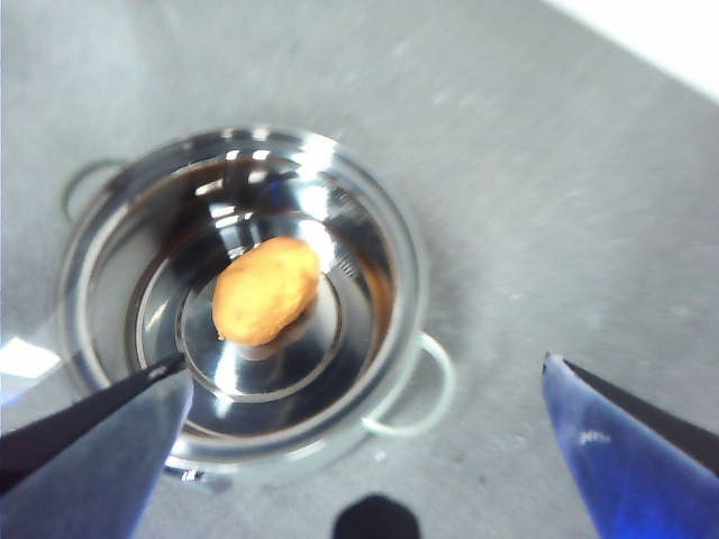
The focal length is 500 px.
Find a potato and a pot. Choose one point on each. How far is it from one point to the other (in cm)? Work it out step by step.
Potato: at (266, 290), depth ≈ 36.4 cm
Pot: at (404, 271), depth ≈ 34.8 cm
Difference across the image ≈ 9.9 cm
Depth difference = 36.4 − 34.8 = 1.6 cm
Total distance = √(difference across the image² + depth difference²) = √(9.9² + 1.6²) = 10.0 cm
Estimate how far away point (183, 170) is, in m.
0.361
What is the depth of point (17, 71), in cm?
55.4
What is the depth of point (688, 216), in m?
0.535
